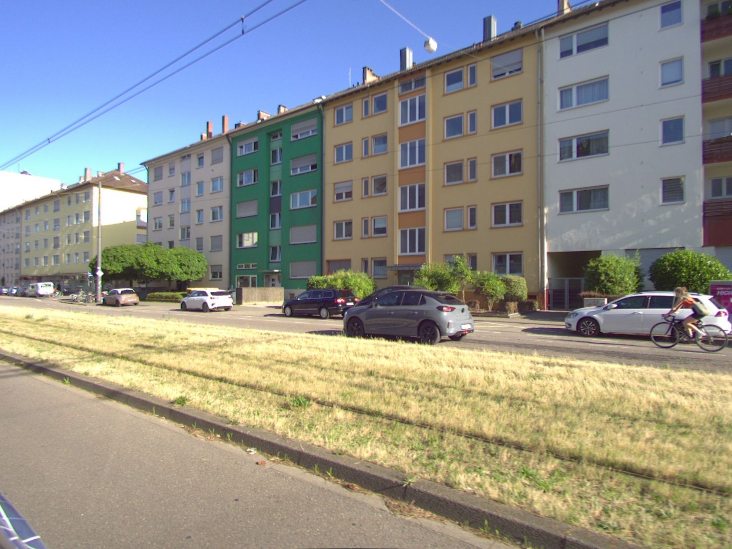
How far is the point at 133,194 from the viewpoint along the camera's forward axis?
66.4m

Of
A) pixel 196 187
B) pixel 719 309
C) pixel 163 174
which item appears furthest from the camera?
pixel 163 174

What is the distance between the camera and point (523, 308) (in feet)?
76.0

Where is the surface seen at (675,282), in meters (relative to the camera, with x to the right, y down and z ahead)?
(12.80, 0.31, 19.19)

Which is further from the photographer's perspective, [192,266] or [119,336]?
[192,266]

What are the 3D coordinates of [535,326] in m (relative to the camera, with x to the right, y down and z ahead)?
(6.66, 1.99, 18.05)

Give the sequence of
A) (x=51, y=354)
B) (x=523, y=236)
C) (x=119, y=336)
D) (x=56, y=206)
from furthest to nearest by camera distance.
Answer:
(x=56, y=206), (x=523, y=236), (x=119, y=336), (x=51, y=354)

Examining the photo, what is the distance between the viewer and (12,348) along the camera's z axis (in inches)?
362

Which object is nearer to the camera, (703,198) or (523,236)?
(703,198)

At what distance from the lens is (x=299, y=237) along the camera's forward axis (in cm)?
3720

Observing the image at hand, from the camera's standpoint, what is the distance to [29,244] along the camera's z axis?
7840 cm

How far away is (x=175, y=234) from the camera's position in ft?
160

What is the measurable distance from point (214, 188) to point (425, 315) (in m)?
38.1

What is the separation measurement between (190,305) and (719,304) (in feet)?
90.4

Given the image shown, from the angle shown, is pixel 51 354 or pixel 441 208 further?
pixel 441 208

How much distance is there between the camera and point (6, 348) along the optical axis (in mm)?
9181

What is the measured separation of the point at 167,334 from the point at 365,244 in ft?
72.2

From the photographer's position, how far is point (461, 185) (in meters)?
28.4

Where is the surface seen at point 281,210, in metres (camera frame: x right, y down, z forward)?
(-7.24, -5.30, 38.65)

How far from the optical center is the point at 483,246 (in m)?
27.4

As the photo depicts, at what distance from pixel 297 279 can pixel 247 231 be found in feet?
25.0

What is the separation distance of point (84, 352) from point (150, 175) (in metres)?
49.8

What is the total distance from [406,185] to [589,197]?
11236mm
